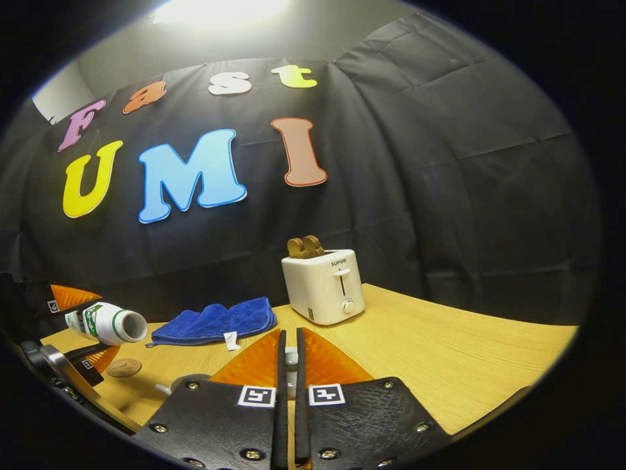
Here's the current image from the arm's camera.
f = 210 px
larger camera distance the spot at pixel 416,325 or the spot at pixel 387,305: The spot at pixel 387,305
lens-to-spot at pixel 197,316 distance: 48 cm
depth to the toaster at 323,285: 40 cm
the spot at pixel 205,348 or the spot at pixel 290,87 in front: The spot at pixel 205,348
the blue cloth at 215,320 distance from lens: 40 cm
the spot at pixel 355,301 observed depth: 41 cm
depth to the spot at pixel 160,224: 55 cm
